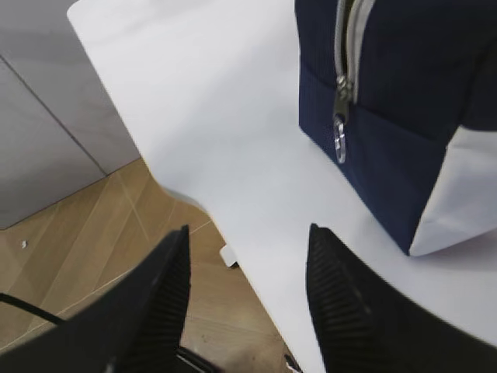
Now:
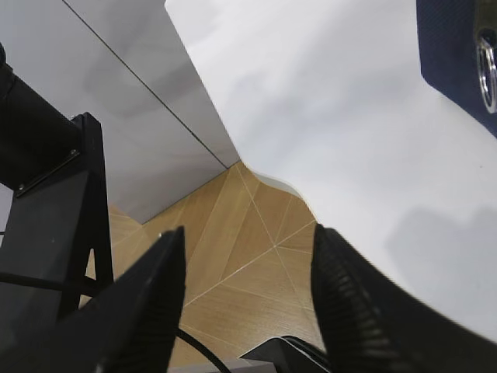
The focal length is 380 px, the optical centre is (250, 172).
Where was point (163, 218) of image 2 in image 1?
[28, 225]
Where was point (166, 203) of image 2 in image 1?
[33, 209]
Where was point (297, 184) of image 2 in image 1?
[203, 200]
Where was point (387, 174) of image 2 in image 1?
[272, 196]
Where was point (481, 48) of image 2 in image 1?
[336, 122]
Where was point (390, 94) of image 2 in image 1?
[276, 135]
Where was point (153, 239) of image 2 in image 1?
[15, 248]
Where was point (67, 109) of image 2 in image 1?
out of view
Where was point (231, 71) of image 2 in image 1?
[141, 93]
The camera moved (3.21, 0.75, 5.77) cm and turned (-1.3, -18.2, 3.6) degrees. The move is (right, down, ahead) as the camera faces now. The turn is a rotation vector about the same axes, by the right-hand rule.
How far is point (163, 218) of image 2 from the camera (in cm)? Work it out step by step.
Same point in image 1: (28, 225)
Lens distortion: small
Without the rotation = (28, 225) rotated by (1.3, 18.2, -3.6) degrees = (172, 219)
Parallax in x = 172 - 163 = 9 px, too small to triangulate
Estimated depth ≈ 157.5 cm
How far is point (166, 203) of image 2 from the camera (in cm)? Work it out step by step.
Same point in image 1: (33, 209)
Lens distortion: small
Without the rotation = (33, 209) rotated by (1.3, 18.2, -3.6) degrees = (175, 205)
Parallax in x = 175 - 166 = 9 px, too small to triangulate
Estimated depth ≈ 157.8 cm
